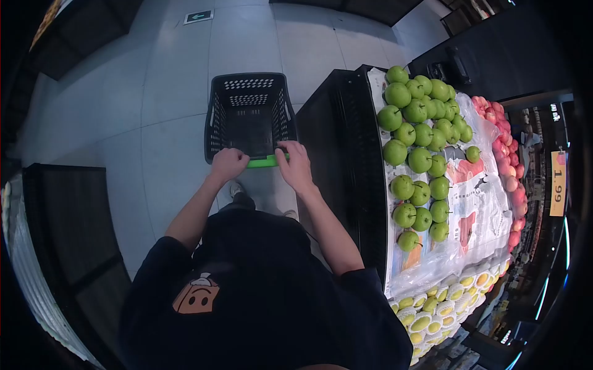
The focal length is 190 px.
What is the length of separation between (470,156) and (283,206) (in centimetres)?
123.3

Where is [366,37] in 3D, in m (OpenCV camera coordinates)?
(0.827, -1.507, 1.582)

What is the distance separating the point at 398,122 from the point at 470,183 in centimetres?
42.7

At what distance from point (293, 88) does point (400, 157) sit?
1197 mm

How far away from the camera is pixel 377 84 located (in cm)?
48.6

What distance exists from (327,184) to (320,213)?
338mm

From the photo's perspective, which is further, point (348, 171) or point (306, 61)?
point (306, 61)

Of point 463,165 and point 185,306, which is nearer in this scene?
point 185,306

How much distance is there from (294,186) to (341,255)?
0.195m

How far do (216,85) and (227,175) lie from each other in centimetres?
61.7

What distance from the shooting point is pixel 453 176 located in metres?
0.511

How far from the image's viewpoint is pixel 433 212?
505mm

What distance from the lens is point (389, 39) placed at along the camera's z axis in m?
1.662

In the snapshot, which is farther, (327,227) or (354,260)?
(327,227)

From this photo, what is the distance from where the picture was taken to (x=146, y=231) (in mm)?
1102

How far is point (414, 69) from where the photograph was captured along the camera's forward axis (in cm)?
164.0

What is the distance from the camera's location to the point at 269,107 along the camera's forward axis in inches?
49.11

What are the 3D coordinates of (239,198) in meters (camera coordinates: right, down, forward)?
(-0.350, 0.164, 1.264)

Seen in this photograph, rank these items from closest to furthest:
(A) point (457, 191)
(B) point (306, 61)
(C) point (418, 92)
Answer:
(C) point (418, 92) → (A) point (457, 191) → (B) point (306, 61)

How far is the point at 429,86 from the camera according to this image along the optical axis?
487mm

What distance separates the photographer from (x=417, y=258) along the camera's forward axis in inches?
21.33

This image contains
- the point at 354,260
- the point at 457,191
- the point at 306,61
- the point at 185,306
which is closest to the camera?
the point at 185,306

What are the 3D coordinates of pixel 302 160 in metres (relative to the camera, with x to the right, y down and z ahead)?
(0.028, -0.034, 0.466)
